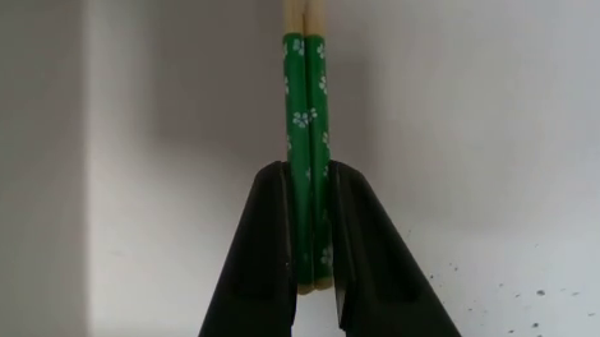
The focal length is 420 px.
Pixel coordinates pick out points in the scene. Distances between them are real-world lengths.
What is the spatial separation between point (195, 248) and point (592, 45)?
0.638 feet

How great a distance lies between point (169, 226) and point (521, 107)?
0.546ft

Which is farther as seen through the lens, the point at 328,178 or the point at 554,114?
the point at 554,114

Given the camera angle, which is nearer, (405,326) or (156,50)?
(405,326)

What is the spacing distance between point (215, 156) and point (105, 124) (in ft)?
0.162

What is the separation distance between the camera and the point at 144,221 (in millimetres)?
187

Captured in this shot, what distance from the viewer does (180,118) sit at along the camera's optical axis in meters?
0.187

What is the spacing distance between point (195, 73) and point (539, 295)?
0.186m

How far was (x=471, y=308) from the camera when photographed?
7.65 inches

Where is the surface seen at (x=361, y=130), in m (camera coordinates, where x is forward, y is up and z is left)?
(0.189, 0.017, -0.027)

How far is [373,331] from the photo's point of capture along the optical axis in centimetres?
7.7

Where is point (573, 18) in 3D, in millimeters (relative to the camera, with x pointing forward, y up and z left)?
(183, 63, -114)

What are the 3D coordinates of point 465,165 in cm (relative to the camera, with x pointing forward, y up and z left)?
(19.2, 0.1, -7.4)

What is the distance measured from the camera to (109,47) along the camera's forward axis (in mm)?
176

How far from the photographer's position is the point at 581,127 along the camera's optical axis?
0.623 feet

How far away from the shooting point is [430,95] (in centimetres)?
18.9

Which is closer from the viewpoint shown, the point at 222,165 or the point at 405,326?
the point at 405,326

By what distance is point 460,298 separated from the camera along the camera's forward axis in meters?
0.194

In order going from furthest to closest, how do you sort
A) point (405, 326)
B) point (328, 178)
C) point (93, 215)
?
point (93, 215) > point (328, 178) > point (405, 326)

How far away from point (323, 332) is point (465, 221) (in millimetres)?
82

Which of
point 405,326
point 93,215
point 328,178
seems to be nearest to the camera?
point 405,326

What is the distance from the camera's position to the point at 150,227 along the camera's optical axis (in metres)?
0.187
